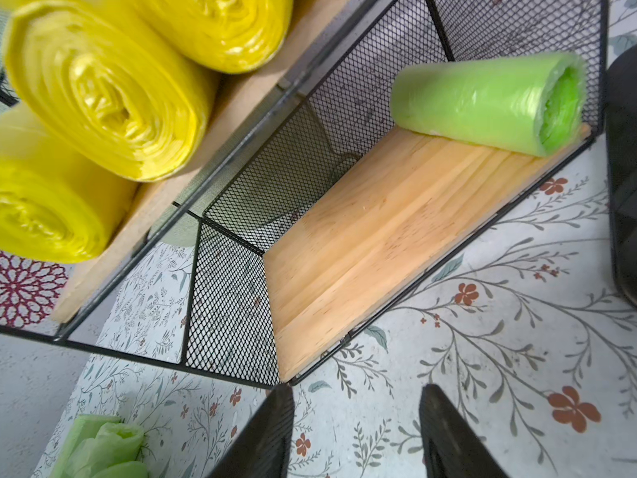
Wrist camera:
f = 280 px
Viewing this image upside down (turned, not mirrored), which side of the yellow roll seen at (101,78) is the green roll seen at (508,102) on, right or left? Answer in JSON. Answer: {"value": "left"}
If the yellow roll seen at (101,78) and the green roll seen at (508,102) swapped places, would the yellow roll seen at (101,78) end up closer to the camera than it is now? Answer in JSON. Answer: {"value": "no"}
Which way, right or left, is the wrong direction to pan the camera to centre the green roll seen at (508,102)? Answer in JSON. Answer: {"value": "left"}
